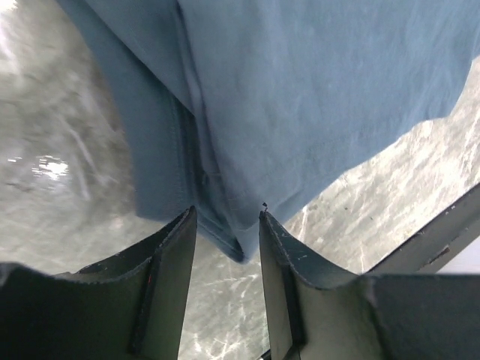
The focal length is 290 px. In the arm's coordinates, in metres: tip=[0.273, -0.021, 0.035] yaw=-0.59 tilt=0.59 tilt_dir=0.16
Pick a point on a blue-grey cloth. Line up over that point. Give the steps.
Blue-grey cloth: at (289, 91)
Spot straight below the gripper: (217, 203)
Gap right in the image ≈ 0.036 m
Gap up in the image ≈ 0.058 m
Image right, in the arm's axes = (cos(yaw), sin(yaw)) = (cos(-0.59), sin(-0.59)) = (0.831, -0.556)
Image up, in the arm's axes = (-sin(yaw), cos(yaw)) = (0.556, 0.831)
Move = gap right * image right + gap up * image up = 0.036 * (0.831, -0.556) + 0.058 * (0.556, 0.831) = (0.062, 0.028) m
Target = tip + move = (0.273, -0.021) + (0.062, 0.028) = (0.335, 0.007) m
Distance to move = sqrt(0.062^2 + 0.028^2) = 0.068 m
Already lined up (within 0.02 m)? 0.068 >= 0.02, so no
